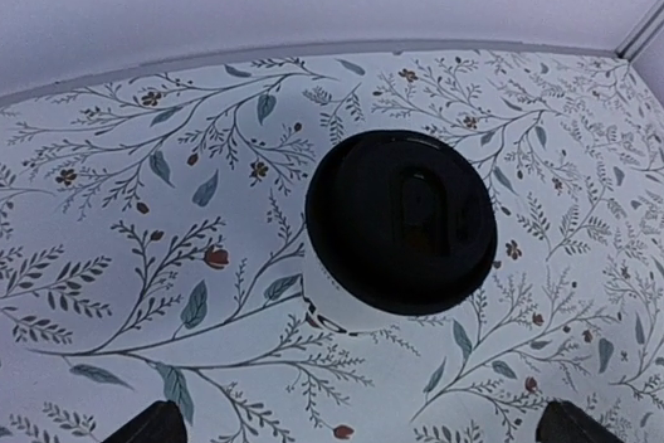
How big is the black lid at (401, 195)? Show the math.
Physical size ≈ 8.0 cm
Opposite edges: (401, 131), (401, 314)
Size in pixels = 314 - 131 = 183 px
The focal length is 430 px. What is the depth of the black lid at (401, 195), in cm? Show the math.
Distance = focal length × physical size / size in pixels = 430 × 8.0 / 183 = 18.8 cm
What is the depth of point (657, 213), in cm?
43.2
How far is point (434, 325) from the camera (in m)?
0.284
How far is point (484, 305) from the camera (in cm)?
30.3
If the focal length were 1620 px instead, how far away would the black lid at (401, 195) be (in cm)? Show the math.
Distance = focal length × physical size / size in pixels = 1620 × 8.0 / 183 = 70.8 cm
